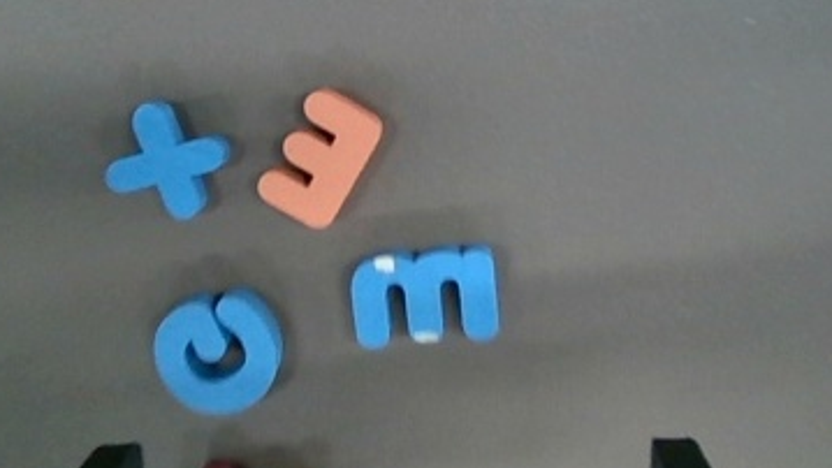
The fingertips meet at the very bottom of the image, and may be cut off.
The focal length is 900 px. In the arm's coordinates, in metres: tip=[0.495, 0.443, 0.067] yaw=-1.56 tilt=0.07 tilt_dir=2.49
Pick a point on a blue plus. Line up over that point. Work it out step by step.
Blue plus: pixel (170, 161)
Spot straight below the gripper: (422, 327)
Gap right in the image ≈ -0.062 m
Gap up in the image ≈ 0.044 m
Image right, in the arm's axes = (cos(yaw), sin(yaw)) = (cos(-1.56), sin(-1.56)) = (0.011, -1.000)
Image up, in the arm's axes = (-sin(yaw), cos(yaw)) = (1.000, 0.011)
Move = gap right · image right + gap up · image up = -0.062 · (0.011, -1.000) + 0.044 · (1.000, 0.011) = (0.043, 0.062) m
Target = tip + move = (0.495, 0.443) + (0.043, 0.062) = (0.538, 0.505) m
Distance to move = √(0.043² + 0.062²) = 0.075 m
Lined up before moving (within 0.02 m)? 0.075 ≥ 0.02, so no
